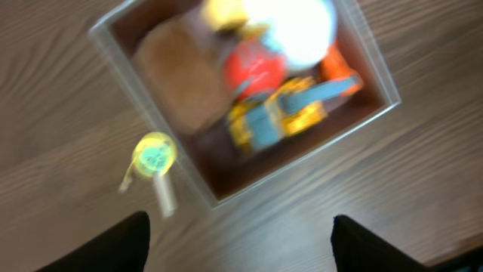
Q1. What left-right and up-down translation of the end effector aligns it with the brown toy located at 181,75, leaving depth alone?
A1. 5.4 cm left and 2.5 cm up to line up with the brown toy located at 181,75.

Q2. Report the distance the truck located at 283,113 lies ahead of the fingertips along the gripper's heading.
A2. About 15.4 cm along the axis.

Q3. How should I move — left/right, up/down — so the gripper aims at the red ball located at 256,69?
A3. Move the gripper 1.3 cm right and 3.0 cm up.

Q4. How far is the brown toy located at 181,75 in front of your fingers, counting only the direction they point?
A4. Looks like 14.8 cm.

Q5. Give the lateral move that would center the gripper on the white stick located at 167,198.
A5. I'd say 10.2 cm left.

Q6. L/R offset to the truck located at 283,113 from the tips?
A6. Probably 4.0 cm right.

Q7. How far is the white stick located at 167,198 in front of your fingers, counting only the direction they point?
A7. 18.8 cm ahead.

Q8. Is the gripper currently to the right of the small yellow-green disc located at 153,154, so that it must move left? Reply YES or NO.
A8. YES.

